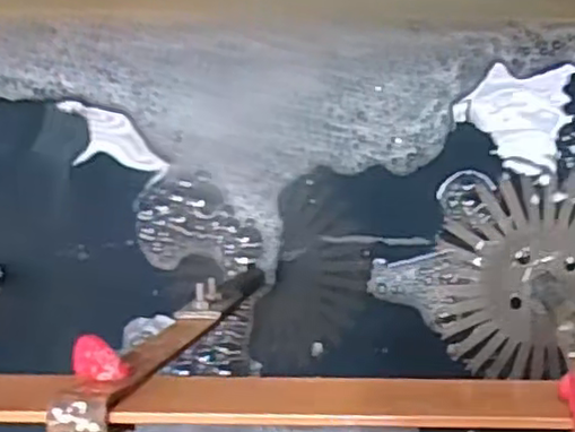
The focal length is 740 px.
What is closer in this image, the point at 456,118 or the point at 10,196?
the point at 456,118

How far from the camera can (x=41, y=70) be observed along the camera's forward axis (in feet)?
2.469

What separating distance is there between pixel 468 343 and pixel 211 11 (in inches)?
15.12

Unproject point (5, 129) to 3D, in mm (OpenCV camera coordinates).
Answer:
(-298, -91, 864)

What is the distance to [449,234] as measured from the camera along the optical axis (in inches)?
26.82

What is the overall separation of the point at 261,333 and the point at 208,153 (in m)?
0.189

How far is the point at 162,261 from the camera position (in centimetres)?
74.0

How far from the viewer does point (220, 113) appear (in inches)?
28.29

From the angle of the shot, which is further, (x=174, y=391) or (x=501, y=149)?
(x=501, y=149)

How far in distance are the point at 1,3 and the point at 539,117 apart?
0.505 metres

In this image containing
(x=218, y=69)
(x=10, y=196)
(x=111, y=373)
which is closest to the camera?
(x=111, y=373)

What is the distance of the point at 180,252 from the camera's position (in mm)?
734

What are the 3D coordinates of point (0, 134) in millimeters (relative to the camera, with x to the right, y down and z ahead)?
(-302, -86, 862)

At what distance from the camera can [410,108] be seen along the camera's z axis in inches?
26.45

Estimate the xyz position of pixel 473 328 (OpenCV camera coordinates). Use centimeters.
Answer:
(17.7, 10.6, 68.2)

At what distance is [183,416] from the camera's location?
0.406 metres

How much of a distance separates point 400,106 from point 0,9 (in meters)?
0.382

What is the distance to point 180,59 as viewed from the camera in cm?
71.8

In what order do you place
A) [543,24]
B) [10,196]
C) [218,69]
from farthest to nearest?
[10,196] > [218,69] > [543,24]

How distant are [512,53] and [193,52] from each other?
0.952 ft

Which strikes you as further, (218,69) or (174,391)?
(218,69)

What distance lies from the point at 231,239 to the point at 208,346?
0.108 metres

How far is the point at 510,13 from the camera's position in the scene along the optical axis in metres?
0.642
